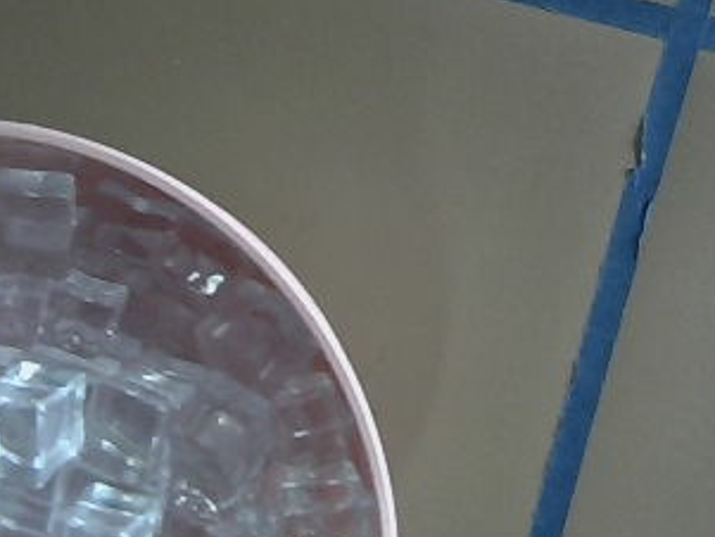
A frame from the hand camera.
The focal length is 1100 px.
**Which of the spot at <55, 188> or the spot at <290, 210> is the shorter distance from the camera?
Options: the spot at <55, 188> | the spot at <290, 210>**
the spot at <55, 188>

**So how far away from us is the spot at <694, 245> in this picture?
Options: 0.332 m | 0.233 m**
0.332 m

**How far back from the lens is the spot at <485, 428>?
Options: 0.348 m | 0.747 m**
0.348 m

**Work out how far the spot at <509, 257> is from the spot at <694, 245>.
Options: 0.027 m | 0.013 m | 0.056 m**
0.056 m

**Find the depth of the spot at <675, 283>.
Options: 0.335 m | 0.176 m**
0.335 m

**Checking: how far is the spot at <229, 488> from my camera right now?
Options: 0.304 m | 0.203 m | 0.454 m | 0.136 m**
0.304 m

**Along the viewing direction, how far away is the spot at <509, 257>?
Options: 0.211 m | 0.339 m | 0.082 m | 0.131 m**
0.339 m

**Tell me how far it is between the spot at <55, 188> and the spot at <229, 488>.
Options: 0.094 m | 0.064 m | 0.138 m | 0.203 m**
0.094 m

